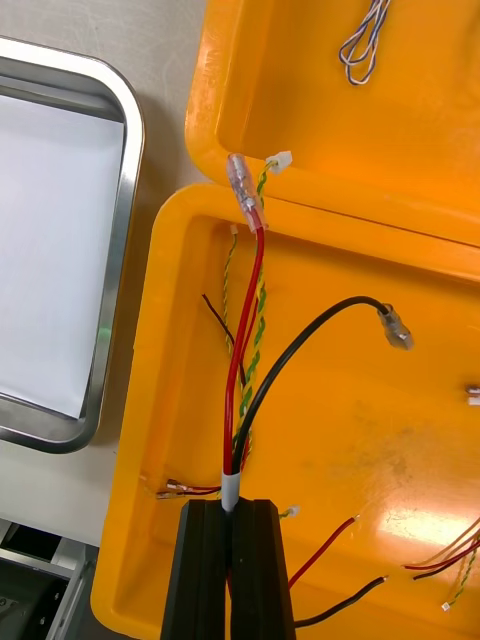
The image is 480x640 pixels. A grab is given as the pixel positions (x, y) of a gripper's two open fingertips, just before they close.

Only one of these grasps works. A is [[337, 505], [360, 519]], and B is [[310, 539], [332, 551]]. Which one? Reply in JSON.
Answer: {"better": "B", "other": "slips"}

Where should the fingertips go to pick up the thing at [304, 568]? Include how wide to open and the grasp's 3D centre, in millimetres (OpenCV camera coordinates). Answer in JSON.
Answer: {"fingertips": [[310, 534], [335, 553]], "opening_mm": 27, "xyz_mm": [72, 176, 308]}

